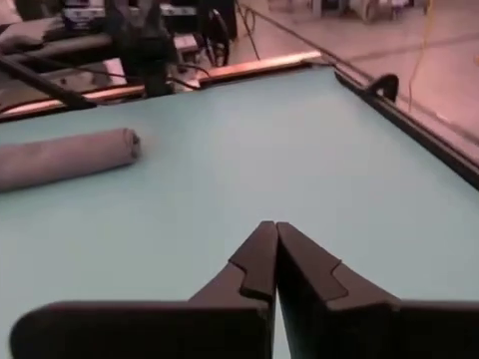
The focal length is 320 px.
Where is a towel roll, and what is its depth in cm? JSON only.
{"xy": [6, 168], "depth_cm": 49.4}
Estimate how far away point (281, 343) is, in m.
0.27
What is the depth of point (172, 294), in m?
0.31
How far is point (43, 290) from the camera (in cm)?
33.2
